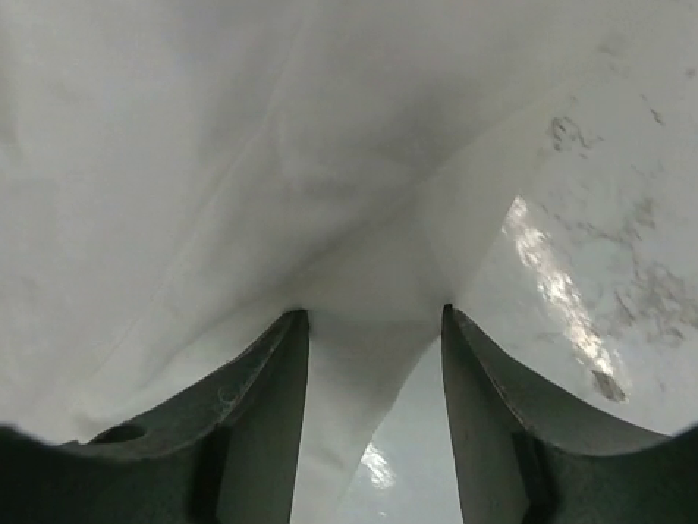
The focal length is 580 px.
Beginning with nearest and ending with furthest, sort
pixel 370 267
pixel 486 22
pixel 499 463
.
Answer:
pixel 499 463 < pixel 486 22 < pixel 370 267

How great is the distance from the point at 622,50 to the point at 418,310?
0.083 metres

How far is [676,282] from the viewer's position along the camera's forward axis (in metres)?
0.150

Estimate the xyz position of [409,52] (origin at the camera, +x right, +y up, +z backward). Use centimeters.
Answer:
(1.5, 5.0, -13.5)

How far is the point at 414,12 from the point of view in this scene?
132mm

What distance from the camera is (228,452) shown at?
72mm

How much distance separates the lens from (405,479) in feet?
0.561

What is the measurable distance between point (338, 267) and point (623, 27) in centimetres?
9.4

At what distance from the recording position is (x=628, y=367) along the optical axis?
157 millimetres

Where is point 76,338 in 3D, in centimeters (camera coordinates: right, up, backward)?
(-7.6, -2.1, -16.5)

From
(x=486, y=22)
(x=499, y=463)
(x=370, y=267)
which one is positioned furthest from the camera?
(x=370, y=267)

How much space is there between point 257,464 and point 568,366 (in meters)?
0.103

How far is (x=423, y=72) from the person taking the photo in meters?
0.136

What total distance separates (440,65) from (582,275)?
0.067 meters

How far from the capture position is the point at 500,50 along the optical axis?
135 millimetres

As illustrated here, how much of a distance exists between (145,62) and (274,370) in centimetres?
8.6

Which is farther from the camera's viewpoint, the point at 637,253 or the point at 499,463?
the point at 637,253

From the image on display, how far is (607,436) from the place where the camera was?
67 mm

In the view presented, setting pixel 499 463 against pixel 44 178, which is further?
pixel 44 178

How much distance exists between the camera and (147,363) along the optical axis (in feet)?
0.540

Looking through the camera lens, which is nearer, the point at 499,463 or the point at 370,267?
the point at 499,463

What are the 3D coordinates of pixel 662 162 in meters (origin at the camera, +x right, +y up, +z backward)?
(0.080, 0.026, -0.141)

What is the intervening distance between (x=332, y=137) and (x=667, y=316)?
10.3cm
